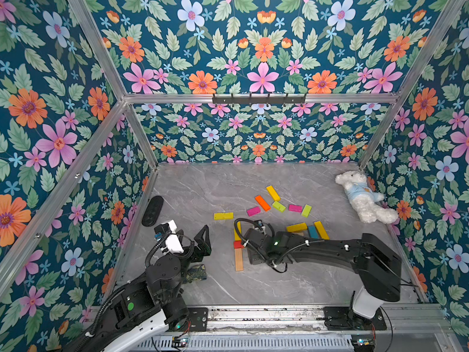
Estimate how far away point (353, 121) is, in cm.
106.5
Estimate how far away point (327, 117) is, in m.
1.046
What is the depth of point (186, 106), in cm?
99.1
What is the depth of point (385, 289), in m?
0.443
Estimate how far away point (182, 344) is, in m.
0.731
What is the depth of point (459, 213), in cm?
71.3
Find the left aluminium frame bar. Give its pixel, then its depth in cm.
(4, 273), 47.7 cm
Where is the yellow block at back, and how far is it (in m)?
(272, 191), 1.094 m
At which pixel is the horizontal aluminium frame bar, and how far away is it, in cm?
(127, 98), 94.7 cm
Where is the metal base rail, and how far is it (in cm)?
(409, 318), 76.7 cm
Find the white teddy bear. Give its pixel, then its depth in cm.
(357, 188), 99.2 cm
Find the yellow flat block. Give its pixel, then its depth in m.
(229, 215), 1.014 m
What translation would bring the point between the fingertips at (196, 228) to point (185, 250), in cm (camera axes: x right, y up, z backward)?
-0.5, -3.7, 10.1
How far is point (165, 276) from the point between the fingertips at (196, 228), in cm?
22.4
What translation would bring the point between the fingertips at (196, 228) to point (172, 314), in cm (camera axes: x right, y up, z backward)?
-6.2, -24.2, 4.0
